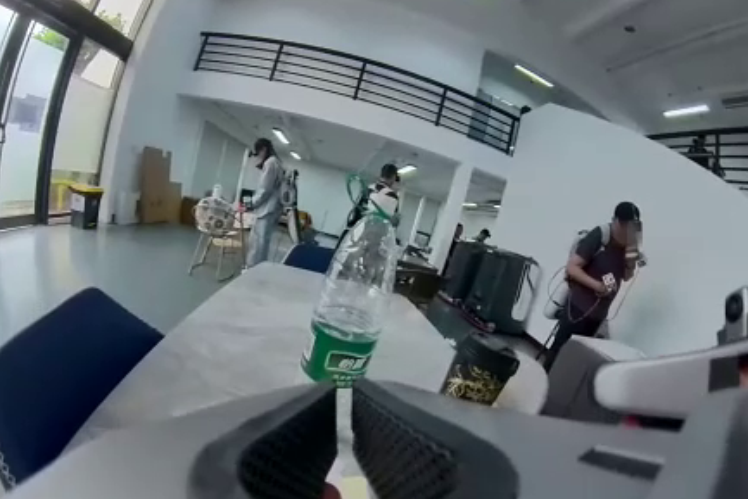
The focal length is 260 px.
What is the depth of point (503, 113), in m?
4.036
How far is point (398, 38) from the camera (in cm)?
385.3
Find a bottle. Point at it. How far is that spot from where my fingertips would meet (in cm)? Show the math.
Where the fingertips would meet: pixel (358, 371), depth ≈ 11.0 cm
Bottle: pixel (348, 320), depth ≈ 28.4 cm
Forward = object depth − fingertip depth = 28.4 − 11.0 = 17.4 cm
Right of the fingertips ≈ 0.0 cm
Down from the fingertips ≈ 2.3 cm
Straight-line distance = √(forward² + right² + down²) = √(17.4² + 0.0² + 2.3²) = 17.6 cm
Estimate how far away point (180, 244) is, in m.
3.450
